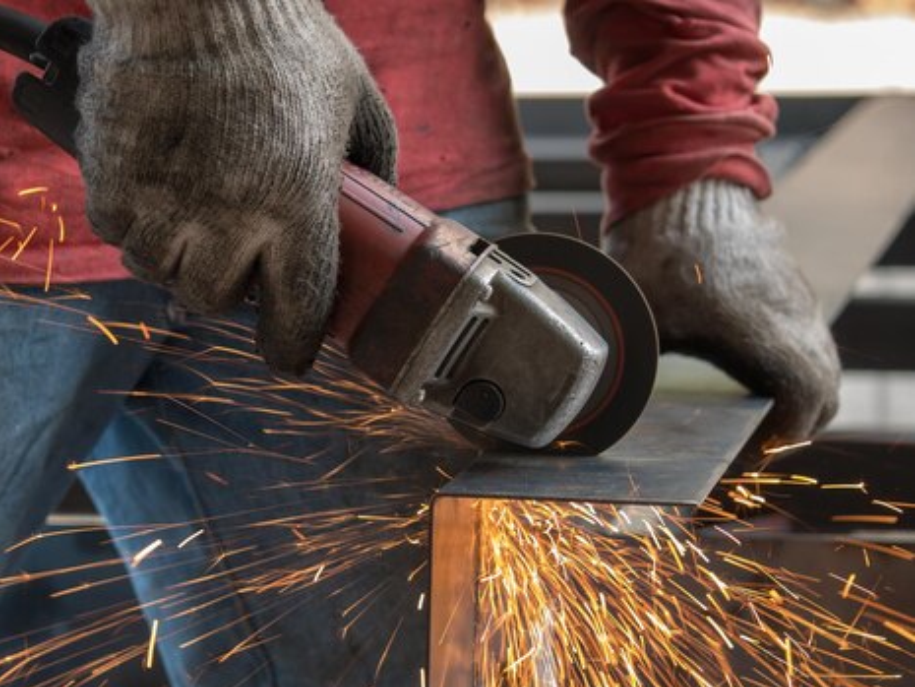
Tell me the distance from the viewpoint to the grinder handle at (357,199). (Unit: cm)
Answer:
about 104.0 cm
what is distance of the metal workpiece at (632,465) to the camera
(Unit: cm)
Answer:
about 106.9 cm
Which has more distance from the camera: the angle grinder or the gray work glove at (734,300)?
Answer:
the gray work glove
